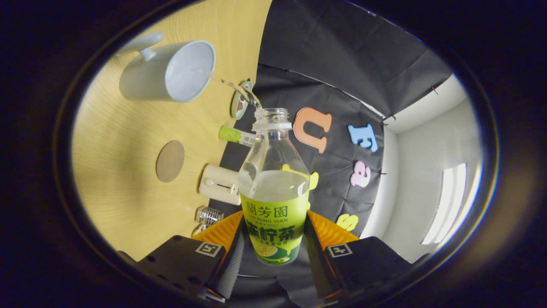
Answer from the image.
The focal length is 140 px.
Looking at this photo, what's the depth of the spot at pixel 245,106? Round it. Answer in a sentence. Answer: The spot at pixel 245,106 has a depth from the camera of 71 cm.
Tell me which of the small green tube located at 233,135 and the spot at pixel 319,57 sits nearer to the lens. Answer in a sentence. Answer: The small green tube located at 233,135 and the spot at pixel 319,57 differ in depth, and the closer of them is the small green tube located at 233,135.
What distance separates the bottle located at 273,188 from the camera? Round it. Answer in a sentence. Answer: From the lens, the bottle located at 273,188 is about 10 cm away.
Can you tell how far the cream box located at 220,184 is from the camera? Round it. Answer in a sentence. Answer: The cream box located at 220,184 appears at a camera distance of 46 cm.
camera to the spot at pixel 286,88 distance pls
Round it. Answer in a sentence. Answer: Relative to the camera, the spot at pixel 286,88 sits at a depth of 82 cm.
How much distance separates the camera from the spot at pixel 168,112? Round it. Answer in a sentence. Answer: The spot at pixel 168,112 has a depth from the camera of 17 cm.
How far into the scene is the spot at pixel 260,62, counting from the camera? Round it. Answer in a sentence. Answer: The estimated depth of the spot at pixel 260,62 from the camera is 76 cm.
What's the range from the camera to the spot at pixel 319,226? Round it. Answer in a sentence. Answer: In this image, the depth of the spot at pixel 319,226 is roughly 10 cm.
